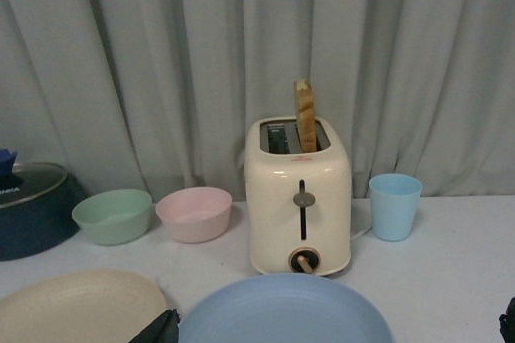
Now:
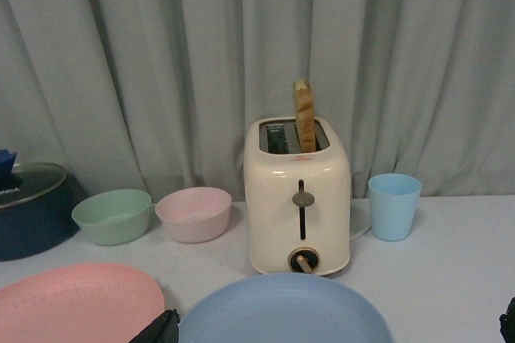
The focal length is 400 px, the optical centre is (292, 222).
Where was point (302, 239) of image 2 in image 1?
[303, 239]
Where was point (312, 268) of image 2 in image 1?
[313, 268]
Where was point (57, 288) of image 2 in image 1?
[57, 288]
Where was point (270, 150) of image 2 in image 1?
[271, 150]
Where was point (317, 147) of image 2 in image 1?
[318, 147]
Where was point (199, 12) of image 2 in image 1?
[200, 12]
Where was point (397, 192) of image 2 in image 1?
[398, 192]
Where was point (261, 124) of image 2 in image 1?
[262, 124]
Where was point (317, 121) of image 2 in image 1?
[318, 121]
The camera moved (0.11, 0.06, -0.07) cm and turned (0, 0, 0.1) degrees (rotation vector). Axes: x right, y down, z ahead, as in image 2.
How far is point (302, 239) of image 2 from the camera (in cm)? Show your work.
Match in image 1: (303, 239)
Lens distortion: small
With the camera's turn undone = (303, 239) rotated by (0, 0, -0.1) degrees = (303, 239)
Parallax in x = 303 - 302 = 1 px, too small to triangulate
Estimated depth ~ 47.8 cm
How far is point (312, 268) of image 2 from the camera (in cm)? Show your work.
Match in image 1: (313, 268)
Lens distortion: small
With the camera's turn undone = (313, 268) rotated by (0, 0, -0.1) degrees = (313, 268)
Parallax in x = 313 - 312 = 1 px, too small to triangulate
Estimated depth ~ 50.0 cm
